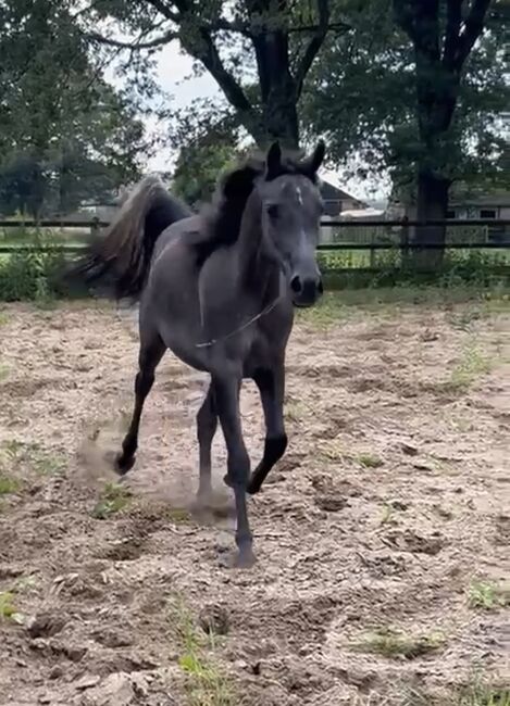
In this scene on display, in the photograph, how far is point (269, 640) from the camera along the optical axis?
2.91 meters

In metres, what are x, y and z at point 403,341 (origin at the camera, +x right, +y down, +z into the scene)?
(1.41, -0.11, 9.24)

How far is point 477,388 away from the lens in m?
6.93

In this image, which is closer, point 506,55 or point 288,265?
point 288,265

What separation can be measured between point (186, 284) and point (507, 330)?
20.3 ft

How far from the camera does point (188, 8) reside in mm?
14977

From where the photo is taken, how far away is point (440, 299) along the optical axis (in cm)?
1269

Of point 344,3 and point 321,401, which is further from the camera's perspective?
point 344,3

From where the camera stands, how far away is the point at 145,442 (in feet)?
18.6

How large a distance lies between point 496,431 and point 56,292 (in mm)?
8256

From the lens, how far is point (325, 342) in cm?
930

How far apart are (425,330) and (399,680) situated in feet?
24.4

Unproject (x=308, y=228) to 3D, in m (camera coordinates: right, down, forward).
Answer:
(0.19, -0.44, 3.45)

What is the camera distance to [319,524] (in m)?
4.10

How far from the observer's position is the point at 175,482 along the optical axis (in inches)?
189

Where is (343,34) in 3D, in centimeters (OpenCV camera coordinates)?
(148, -535, 1638)

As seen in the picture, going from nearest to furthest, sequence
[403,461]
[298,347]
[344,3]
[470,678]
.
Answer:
[470,678]
[403,461]
[298,347]
[344,3]

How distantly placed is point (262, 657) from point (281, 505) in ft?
5.11

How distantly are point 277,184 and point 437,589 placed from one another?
1.54 m

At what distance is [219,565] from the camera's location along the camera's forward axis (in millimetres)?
3617

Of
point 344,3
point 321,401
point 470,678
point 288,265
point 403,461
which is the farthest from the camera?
point 344,3

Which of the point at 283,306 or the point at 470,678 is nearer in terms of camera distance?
the point at 470,678

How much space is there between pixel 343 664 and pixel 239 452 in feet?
4.09
